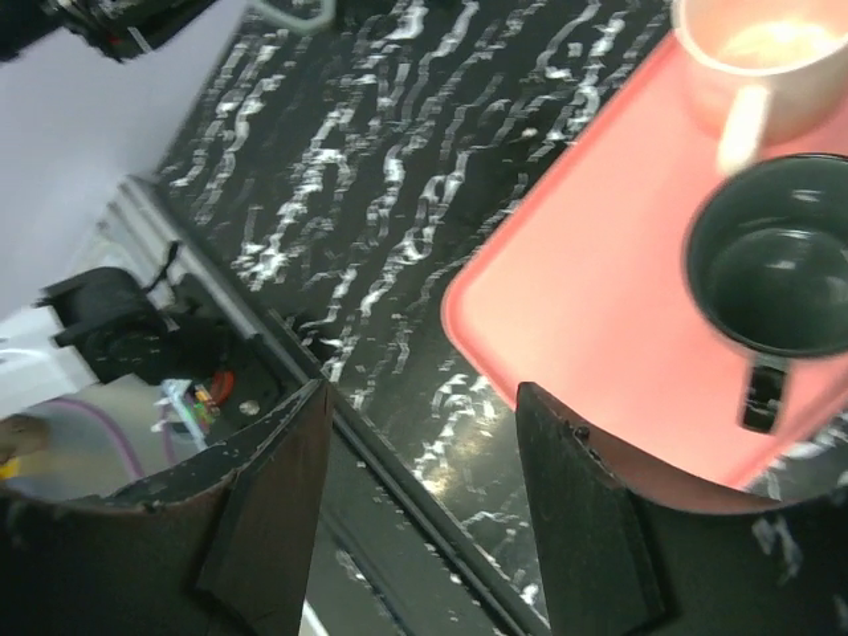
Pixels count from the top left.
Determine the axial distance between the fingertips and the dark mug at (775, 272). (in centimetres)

About 12.6 centimetres.

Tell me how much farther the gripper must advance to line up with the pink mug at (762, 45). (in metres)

About 0.250 metres.

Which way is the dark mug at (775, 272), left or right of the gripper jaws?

Right.

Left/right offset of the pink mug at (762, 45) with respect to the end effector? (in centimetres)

20.7 centimetres right.

